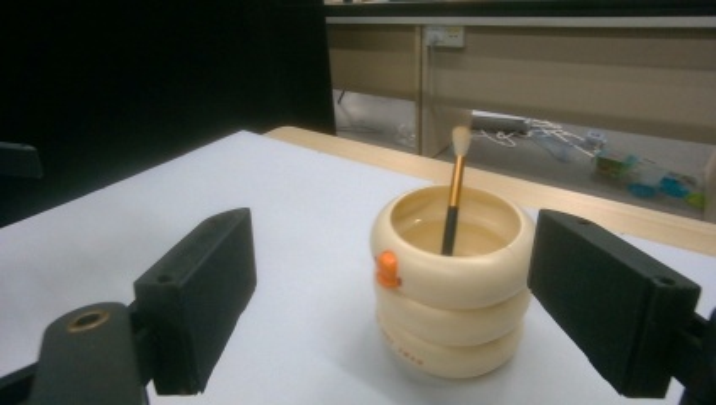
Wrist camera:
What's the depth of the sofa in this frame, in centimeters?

I'd need a view that shows the sofa, and this one doesn't.

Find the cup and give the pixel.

[453, 286]

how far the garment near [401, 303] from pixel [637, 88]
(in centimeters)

I can't tell, because I don't see any garment.

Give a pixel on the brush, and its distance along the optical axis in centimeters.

[455, 191], 25.5 cm

